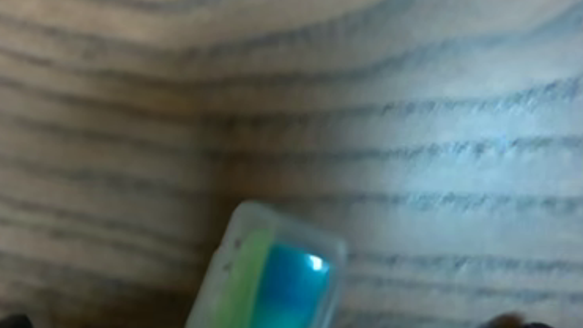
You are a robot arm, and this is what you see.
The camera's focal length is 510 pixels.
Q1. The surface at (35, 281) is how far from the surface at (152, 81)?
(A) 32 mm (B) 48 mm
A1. B

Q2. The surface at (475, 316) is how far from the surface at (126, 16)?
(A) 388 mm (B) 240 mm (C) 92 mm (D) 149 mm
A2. C

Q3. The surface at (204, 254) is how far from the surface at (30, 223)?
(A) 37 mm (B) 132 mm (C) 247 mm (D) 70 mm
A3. A

